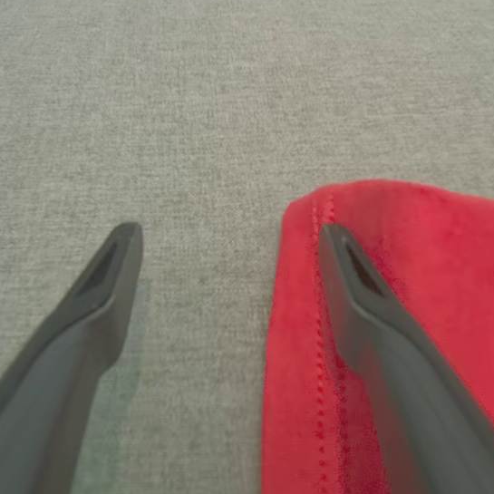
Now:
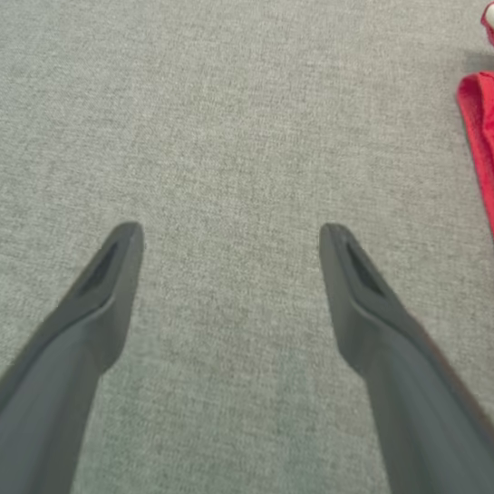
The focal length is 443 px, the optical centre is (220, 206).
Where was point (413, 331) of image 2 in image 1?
on the gripper
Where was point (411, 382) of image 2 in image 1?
on the gripper
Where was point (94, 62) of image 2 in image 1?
out of view
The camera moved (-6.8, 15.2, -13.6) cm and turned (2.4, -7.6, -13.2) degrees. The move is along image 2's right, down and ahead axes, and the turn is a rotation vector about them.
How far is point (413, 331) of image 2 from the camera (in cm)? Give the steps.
Same point in image 1: it moves with the camera, so can't triangulate
Depth by eye ≈ 7.3 cm
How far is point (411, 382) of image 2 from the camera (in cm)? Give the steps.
Same point in image 1: it moves with the camera, so can't triangulate
Depth by eye ≈ 6.6 cm
